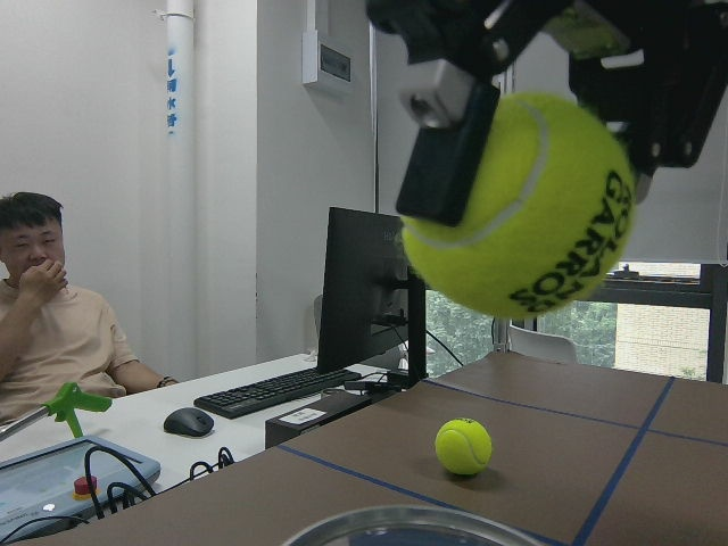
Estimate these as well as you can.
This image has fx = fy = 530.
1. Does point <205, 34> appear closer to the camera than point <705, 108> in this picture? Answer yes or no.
No.
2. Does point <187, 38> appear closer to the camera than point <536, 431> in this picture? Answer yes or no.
No.
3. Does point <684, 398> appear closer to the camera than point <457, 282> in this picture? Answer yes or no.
No.
